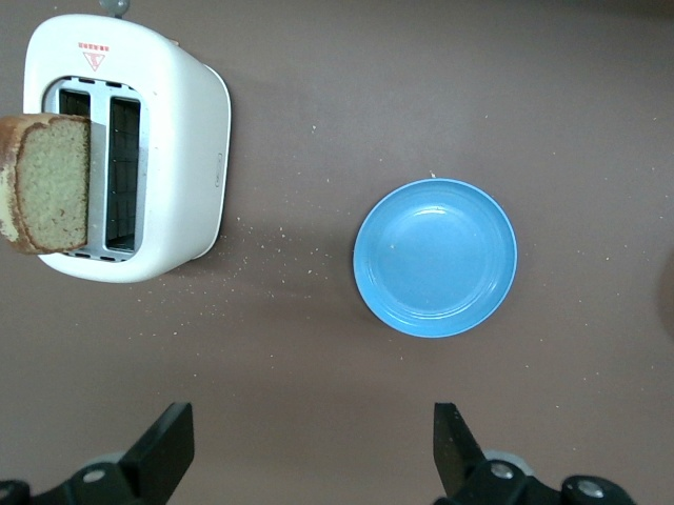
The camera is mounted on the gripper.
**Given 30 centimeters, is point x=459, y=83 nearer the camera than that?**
No.

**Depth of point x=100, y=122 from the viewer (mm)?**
336 millimeters.

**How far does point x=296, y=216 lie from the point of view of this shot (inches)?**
20 inches.

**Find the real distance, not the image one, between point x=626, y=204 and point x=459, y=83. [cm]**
26 centimeters.

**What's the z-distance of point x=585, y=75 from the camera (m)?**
0.48 meters.

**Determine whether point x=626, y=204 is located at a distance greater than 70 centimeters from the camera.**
No.

